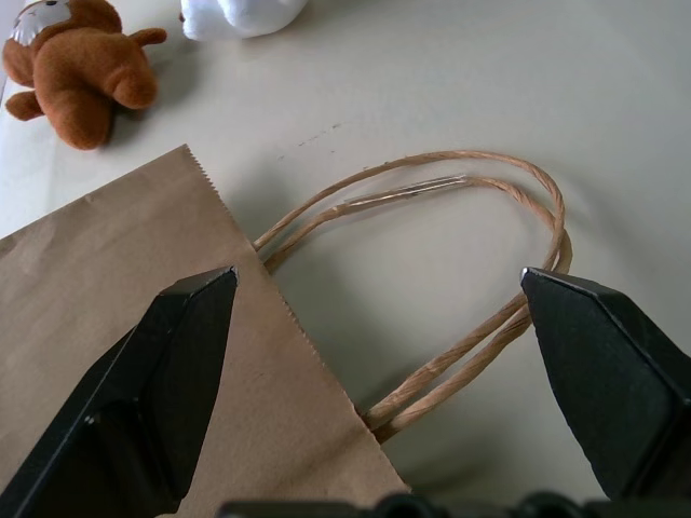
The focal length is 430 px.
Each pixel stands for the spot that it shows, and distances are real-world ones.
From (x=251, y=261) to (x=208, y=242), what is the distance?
0.022 metres

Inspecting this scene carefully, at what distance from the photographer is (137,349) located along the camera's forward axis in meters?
0.066

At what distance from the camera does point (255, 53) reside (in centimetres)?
26.3

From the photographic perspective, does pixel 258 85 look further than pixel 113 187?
Yes

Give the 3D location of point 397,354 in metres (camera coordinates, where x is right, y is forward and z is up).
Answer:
(0.020, 0.150, -0.032)

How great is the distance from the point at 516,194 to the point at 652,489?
116 millimetres

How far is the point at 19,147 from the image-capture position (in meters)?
0.295

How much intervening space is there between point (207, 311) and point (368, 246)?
0.103 metres

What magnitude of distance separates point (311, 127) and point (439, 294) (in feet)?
0.366

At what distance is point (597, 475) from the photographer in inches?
3.02

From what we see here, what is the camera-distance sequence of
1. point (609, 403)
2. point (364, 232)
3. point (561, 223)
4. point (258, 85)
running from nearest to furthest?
point (609, 403), point (561, 223), point (364, 232), point (258, 85)

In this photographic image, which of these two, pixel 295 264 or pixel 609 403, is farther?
pixel 295 264

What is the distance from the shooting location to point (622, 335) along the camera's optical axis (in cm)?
6.9

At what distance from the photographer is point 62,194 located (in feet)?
0.861

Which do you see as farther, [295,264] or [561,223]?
[295,264]

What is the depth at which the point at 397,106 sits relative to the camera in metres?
0.207

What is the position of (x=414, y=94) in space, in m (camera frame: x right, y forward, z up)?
(0.036, 0.208, 0.083)

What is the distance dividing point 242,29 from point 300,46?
34 millimetres

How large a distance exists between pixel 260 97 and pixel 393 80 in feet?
0.253

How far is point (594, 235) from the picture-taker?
15.1cm

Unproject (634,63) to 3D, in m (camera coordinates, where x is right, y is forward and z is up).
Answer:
(0.127, 0.181, 0.087)

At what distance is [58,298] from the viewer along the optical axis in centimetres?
16.3

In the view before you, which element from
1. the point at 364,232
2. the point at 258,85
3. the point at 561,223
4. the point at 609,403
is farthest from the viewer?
the point at 258,85
